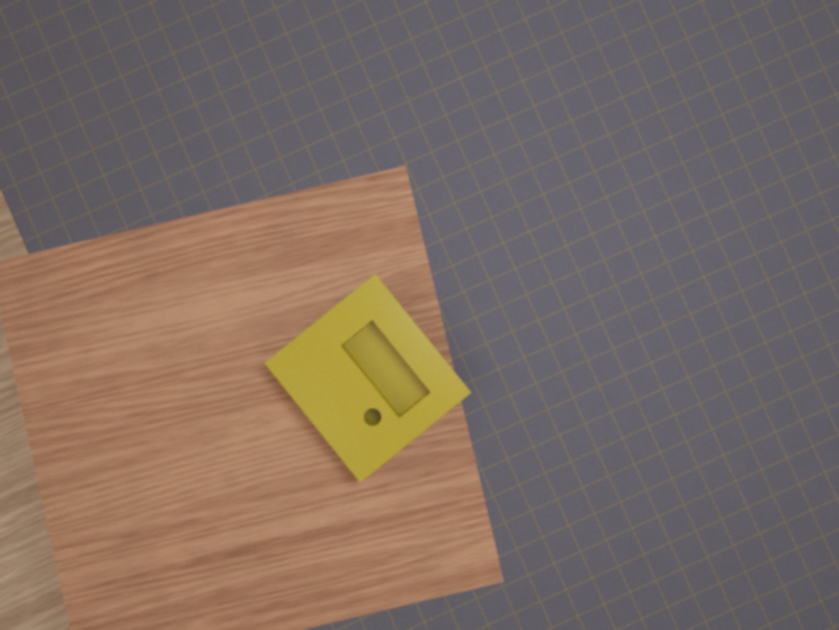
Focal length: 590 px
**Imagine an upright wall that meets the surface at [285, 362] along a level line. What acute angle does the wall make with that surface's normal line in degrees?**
About 0°.

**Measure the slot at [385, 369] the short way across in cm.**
About 3.6 cm.

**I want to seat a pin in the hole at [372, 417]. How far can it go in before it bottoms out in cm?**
About 2.4 cm.

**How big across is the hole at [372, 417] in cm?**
About 1.6 cm.

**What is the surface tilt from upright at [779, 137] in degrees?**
About 90°.

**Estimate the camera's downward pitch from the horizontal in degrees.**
About 89°.

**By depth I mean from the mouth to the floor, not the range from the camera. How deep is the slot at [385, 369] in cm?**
About 2.1 cm.

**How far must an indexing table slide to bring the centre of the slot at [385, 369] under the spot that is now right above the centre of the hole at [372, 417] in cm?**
About 4.3 cm.

